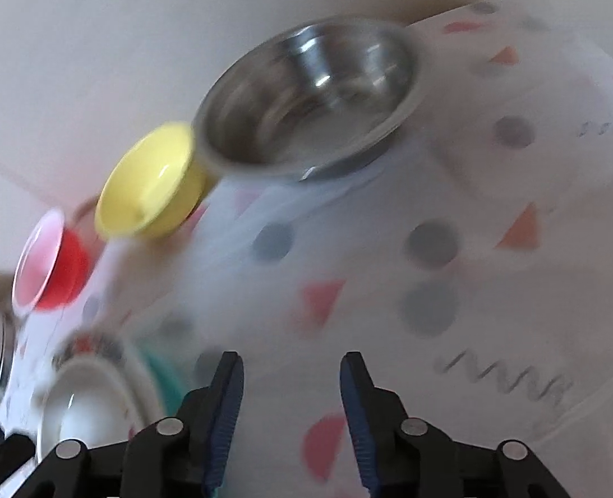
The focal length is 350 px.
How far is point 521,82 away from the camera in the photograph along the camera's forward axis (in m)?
0.217

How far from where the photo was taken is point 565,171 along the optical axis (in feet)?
0.571

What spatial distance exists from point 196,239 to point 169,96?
0.206 meters

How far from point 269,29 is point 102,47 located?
0.639ft

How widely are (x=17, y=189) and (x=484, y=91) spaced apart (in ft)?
1.755

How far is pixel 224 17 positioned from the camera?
31.7 centimetres

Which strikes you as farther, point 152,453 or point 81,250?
point 81,250

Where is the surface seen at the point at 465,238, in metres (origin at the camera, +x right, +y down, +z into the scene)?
(0.093, -0.007, 0.187)

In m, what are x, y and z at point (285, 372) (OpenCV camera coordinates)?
(-0.012, 0.074, 0.198)

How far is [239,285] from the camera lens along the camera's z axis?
0.240 metres

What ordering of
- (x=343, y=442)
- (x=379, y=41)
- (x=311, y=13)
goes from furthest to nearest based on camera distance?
(x=311, y=13) > (x=379, y=41) > (x=343, y=442)

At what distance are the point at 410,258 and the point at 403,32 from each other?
0.569ft

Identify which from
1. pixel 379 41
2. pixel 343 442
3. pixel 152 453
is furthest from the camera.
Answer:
pixel 379 41

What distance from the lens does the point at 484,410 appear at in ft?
0.468

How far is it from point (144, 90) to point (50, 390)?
33.8 cm

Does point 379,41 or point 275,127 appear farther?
point 275,127

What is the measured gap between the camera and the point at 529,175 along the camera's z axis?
0.184 m

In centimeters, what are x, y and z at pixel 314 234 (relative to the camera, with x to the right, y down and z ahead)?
(0.5, -1.0, 23.6)

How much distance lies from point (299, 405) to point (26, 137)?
418 millimetres

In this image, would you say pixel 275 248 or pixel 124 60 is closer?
pixel 275 248

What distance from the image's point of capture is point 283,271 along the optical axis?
0.231 meters

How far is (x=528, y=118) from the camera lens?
202 mm

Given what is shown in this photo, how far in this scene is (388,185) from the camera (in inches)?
8.97
